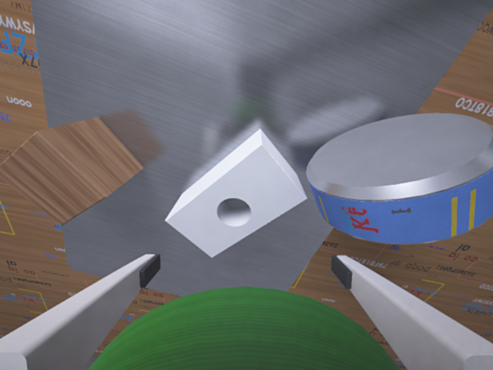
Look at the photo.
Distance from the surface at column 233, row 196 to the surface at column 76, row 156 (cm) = 9.9
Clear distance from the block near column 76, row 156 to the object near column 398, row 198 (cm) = 12.7
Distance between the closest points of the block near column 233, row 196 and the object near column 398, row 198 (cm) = 0.4
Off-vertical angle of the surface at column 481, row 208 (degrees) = 73
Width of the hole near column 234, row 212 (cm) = 2.4
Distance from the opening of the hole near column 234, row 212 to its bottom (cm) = 2.3
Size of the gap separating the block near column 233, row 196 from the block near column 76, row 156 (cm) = 3.8
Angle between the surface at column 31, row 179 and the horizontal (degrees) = 0
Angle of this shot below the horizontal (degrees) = 62
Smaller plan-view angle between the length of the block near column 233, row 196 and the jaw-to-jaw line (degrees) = 41
